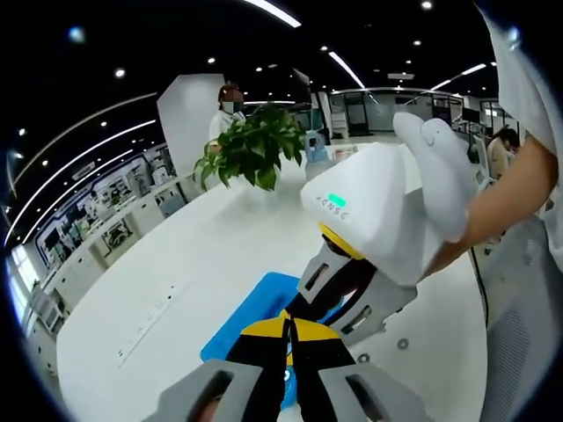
[INFO] the plant @ x=254, y=150 z distance from camera: 44.3 cm.
[INFO] the power strip @ x=150, y=323 compared to point x=242, y=217, nearer: The power strip @ x=150, y=323.
[INFO] point x=138, y=212 depth from viewpoint: 148.5 cm.
[INFO] depth to point x=220, y=316: 27.8 cm.
[INFO] depth reading for point x=264, y=331: 8.5 cm.
